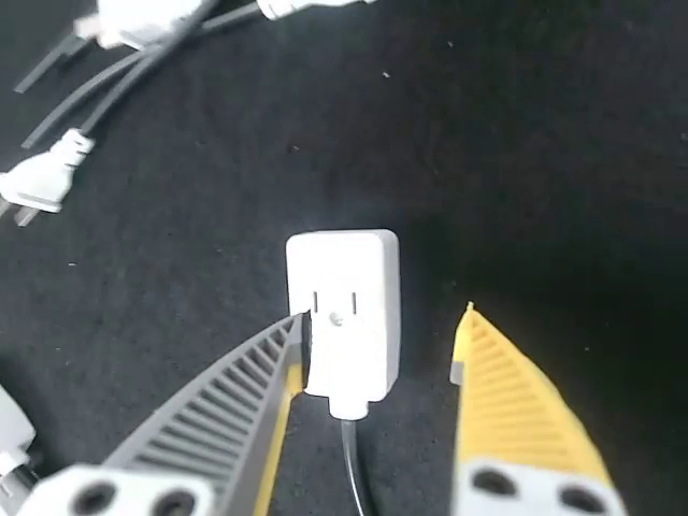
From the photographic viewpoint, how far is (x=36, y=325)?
23.1 cm

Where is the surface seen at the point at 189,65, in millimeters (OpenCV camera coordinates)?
(-56, -74, 194)

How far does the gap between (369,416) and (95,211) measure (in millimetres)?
147

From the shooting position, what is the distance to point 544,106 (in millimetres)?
141

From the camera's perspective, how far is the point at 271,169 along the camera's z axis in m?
0.178

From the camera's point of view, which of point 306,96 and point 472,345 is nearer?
point 472,345

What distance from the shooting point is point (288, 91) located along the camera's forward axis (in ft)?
0.576

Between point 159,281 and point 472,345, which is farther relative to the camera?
point 159,281

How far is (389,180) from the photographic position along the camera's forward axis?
160 mm

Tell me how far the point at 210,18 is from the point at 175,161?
0.184 feet

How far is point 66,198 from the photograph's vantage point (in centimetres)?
22.3

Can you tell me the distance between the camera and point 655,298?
0.130 metres

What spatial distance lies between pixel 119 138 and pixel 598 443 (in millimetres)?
206

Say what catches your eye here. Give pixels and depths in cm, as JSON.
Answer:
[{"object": "socket", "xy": [344, 312], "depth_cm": 14.0}]

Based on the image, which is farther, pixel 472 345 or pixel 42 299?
pixel 42 299

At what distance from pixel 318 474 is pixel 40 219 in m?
0.172

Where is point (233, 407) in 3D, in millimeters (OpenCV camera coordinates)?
(-18, 29, 92)

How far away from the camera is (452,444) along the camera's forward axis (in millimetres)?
151
